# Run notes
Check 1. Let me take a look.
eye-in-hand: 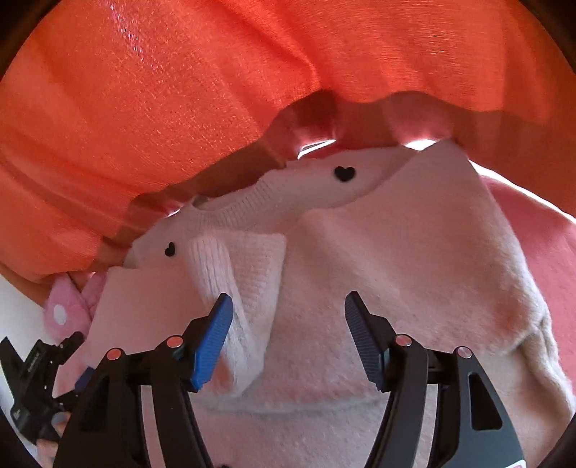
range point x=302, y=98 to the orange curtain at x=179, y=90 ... 12.4 centimetres
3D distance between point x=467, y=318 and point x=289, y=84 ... 24.0 centimetres
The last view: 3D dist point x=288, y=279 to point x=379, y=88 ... 18.1 centimetres
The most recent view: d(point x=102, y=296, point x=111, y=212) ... 15.6 centimetres
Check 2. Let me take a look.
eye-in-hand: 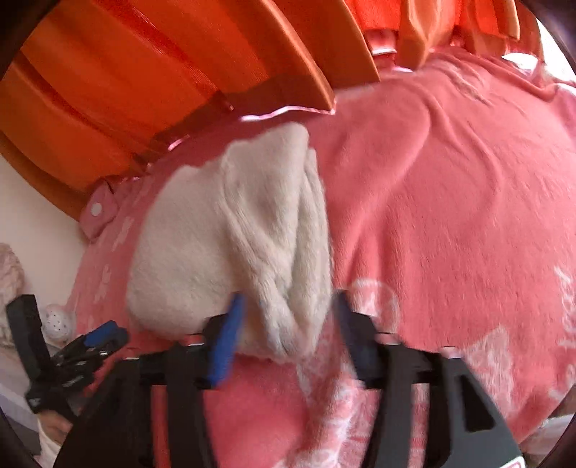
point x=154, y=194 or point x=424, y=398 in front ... point x=424, y=398
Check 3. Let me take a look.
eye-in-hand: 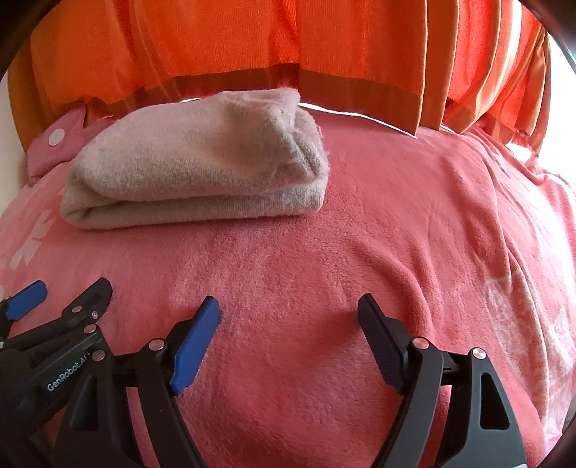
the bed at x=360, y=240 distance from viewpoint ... 15.0 centimetres
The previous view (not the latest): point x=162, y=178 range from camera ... 48.9 centimetres
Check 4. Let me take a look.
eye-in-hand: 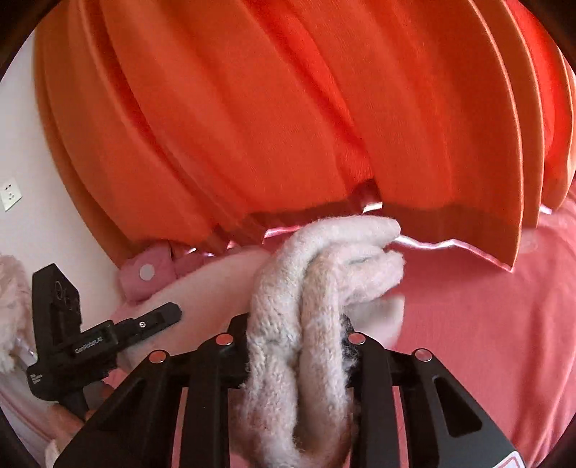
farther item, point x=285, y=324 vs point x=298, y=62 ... point x=298, y=62
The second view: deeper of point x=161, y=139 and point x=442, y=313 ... point x=161, y=139
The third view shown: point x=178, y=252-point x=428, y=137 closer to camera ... point x=178, y=252
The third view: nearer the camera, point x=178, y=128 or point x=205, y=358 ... point x=205, y=358
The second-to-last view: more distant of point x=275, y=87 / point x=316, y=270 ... point x=275, y=87
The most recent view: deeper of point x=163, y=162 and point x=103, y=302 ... point x=103, y=302
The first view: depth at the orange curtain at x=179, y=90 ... 14.9 centimetres
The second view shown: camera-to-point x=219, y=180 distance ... 21.9 centimetres
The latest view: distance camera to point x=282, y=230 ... 49.8 centimetres
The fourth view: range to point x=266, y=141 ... 32.3 centimetres
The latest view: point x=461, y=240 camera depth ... 27.1 centimetres
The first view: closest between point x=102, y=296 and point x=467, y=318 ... point x=467, y=318
